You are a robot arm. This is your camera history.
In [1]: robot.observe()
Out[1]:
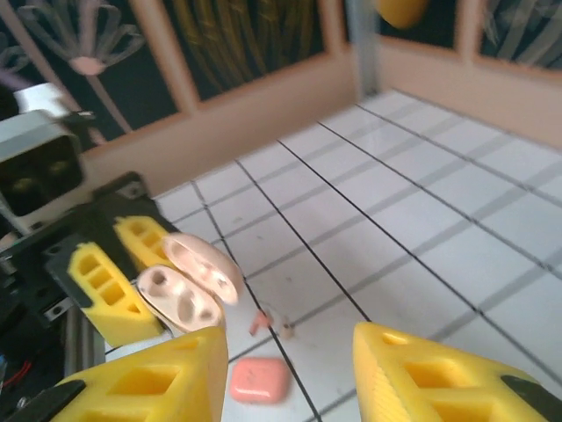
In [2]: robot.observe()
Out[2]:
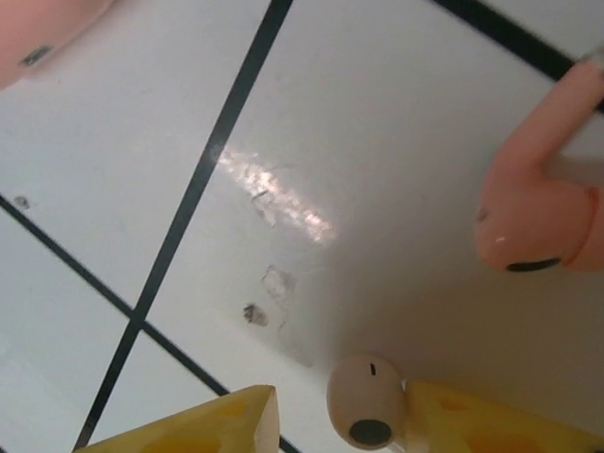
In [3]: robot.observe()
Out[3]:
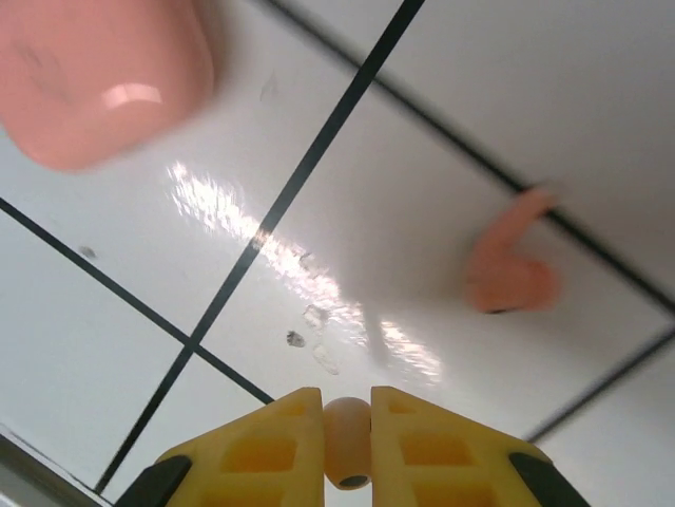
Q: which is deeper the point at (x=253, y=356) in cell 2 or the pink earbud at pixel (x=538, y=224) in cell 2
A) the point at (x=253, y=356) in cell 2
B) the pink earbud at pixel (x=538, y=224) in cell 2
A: A
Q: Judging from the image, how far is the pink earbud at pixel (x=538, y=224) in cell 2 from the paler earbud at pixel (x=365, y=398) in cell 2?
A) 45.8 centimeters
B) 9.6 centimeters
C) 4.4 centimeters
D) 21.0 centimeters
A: C
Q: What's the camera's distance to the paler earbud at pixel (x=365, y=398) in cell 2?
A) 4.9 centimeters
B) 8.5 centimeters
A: B
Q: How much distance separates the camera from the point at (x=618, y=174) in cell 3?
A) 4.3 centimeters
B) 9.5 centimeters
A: B
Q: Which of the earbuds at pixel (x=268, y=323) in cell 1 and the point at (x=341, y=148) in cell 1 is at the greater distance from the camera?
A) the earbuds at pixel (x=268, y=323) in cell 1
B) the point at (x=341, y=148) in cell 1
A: B
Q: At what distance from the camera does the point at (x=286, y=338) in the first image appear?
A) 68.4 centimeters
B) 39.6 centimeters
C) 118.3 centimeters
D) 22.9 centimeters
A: B
